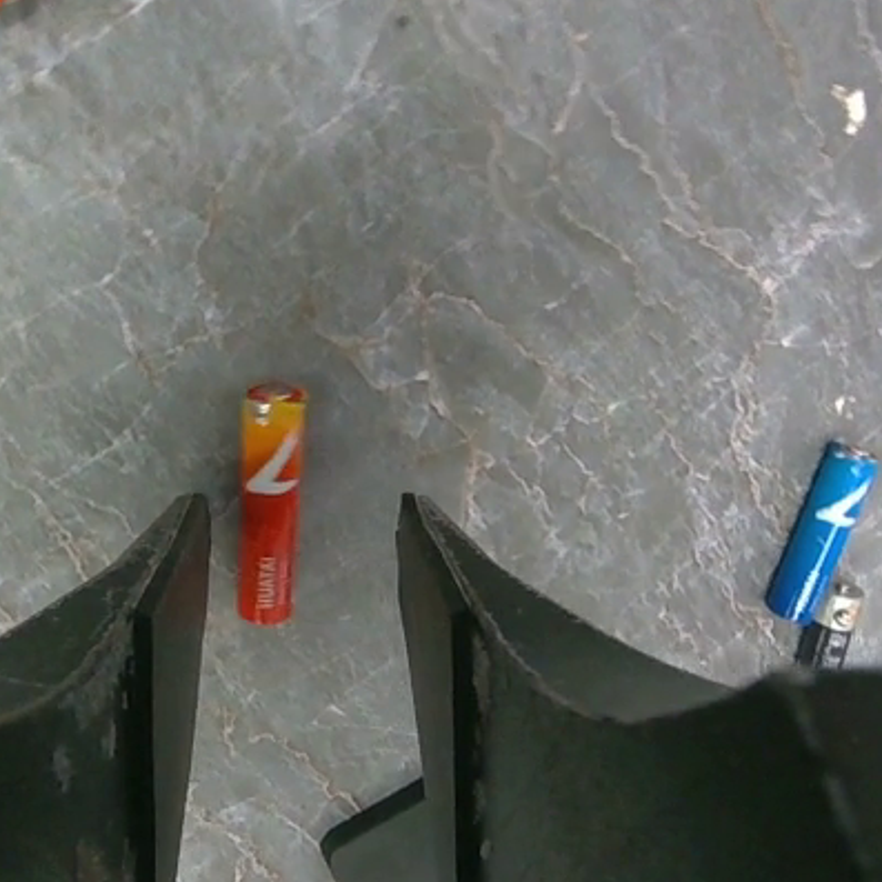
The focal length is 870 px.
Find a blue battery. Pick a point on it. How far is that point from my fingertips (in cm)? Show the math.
Where the fingertips would meet: at (300, 514), depth ≈ 14.9 cm
Blue battery: at (847, 472), depth ≈ 19.1 cm
Ahead = object depth − fingertip depth = 19.1 − 14.9 = 4.2 cm
Right of the fingertips ≈ 12.1 cm
Down from the fingertips ≈ -0.4 cm
Distance = √(ahead² + right² + down²) = √(4.2² + 12.1² + (-0.4)²) = 12.8 cm
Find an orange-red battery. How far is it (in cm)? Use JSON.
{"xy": [269, 427], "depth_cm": 14.2}
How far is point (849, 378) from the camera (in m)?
0.19
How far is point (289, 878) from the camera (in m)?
0.19
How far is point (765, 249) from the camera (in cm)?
17.4
